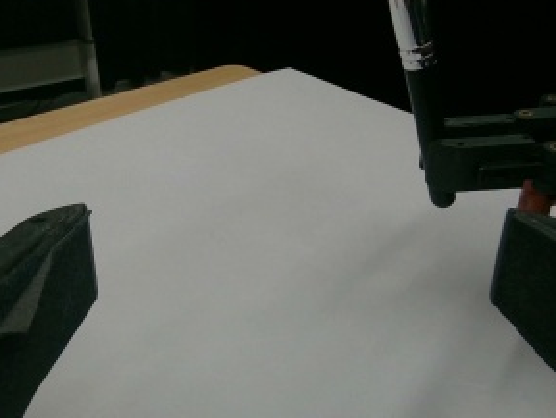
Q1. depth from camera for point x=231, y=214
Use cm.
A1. 30.9 centimeters

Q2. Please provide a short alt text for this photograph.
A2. A robotic gripper holds a slender black and silver object above a white surface.

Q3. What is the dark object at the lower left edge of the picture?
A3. A gripper finger

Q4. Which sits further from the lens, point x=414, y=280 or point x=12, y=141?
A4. point x=12, y=141

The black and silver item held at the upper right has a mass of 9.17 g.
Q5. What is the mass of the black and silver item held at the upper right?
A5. 9.17 g

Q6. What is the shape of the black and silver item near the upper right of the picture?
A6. Long, thin and cylindrical

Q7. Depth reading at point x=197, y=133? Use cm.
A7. 40.5 centimeters

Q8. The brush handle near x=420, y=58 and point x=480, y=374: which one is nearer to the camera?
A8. the brush handle near x=420, y=58

